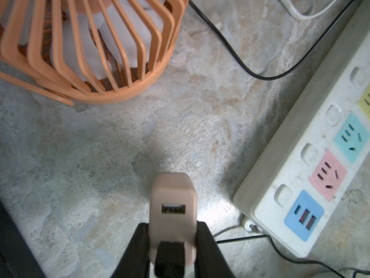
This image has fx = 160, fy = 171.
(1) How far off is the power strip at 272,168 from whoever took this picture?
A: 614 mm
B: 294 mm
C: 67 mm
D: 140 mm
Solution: D
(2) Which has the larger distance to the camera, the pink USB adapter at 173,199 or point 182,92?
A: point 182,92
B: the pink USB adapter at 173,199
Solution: A
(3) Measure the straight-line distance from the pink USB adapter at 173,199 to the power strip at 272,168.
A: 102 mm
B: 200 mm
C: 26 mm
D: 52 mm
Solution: A
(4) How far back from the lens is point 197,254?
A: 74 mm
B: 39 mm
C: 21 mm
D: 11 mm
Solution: A
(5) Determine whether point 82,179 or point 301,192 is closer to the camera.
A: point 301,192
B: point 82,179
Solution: B
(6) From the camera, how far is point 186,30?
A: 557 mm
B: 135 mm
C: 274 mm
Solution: B
